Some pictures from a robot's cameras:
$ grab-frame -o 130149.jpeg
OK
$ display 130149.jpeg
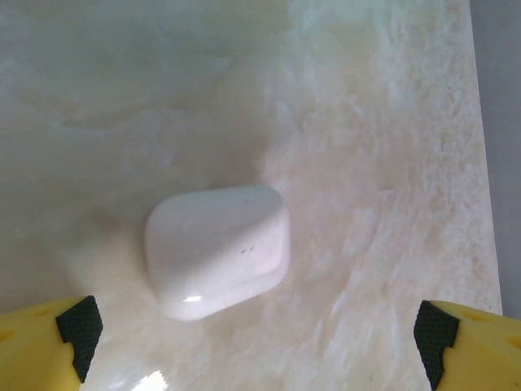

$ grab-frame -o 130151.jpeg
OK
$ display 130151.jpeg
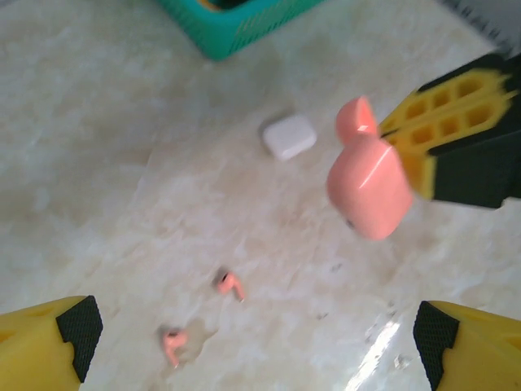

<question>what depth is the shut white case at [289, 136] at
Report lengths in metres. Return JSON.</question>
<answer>{"answer_m": 0.360}</answer>
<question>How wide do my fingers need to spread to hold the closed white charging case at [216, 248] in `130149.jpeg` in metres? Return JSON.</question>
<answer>{"answer_m": 0.057}</answer>
